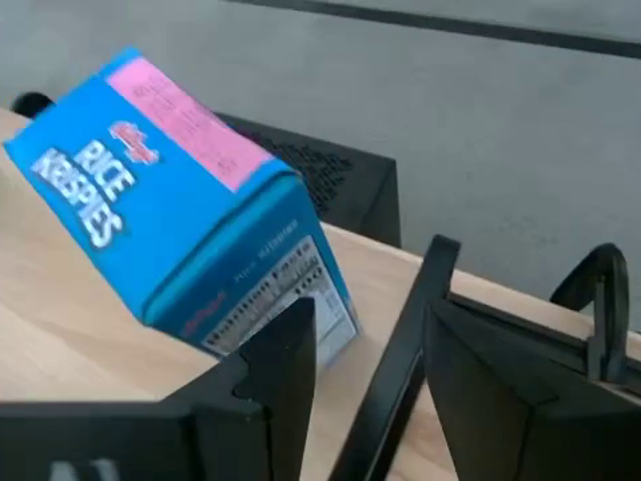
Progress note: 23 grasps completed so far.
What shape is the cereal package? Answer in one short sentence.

It is a rectangular box with flat sides.

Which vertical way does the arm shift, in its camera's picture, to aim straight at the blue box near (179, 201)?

up

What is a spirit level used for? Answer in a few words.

Checking whether a surface is level

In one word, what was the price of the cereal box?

Unknown; the photo can't tell me.

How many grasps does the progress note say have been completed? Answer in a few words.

23 grasps

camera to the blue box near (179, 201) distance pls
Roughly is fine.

~4 inches

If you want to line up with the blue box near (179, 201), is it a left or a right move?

left

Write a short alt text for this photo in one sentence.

A small Rice Krispies box tilts over a light wooden surface near black gripper fingers.

